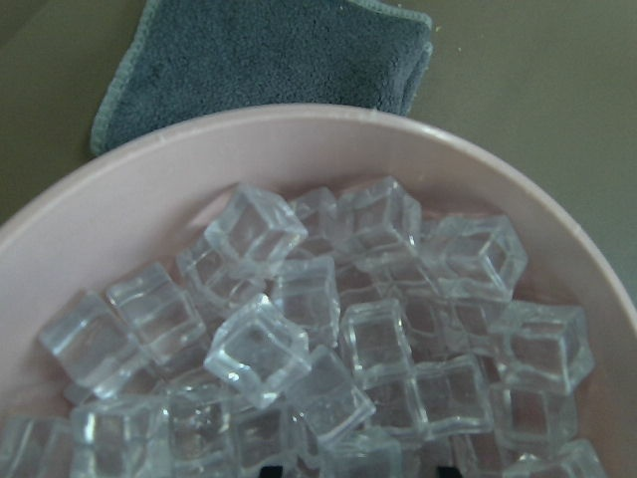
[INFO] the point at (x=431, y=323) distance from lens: 15.2 centimeters
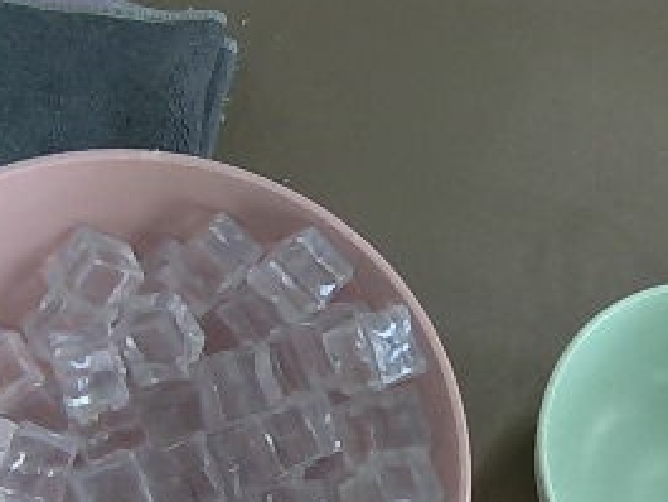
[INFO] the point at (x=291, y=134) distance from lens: 49.2 centimeters
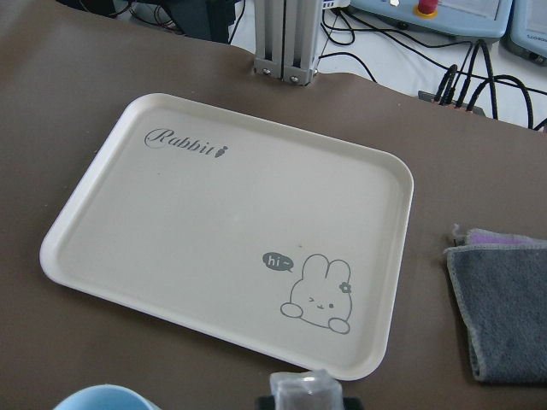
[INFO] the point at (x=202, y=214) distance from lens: 37.8 centimeters
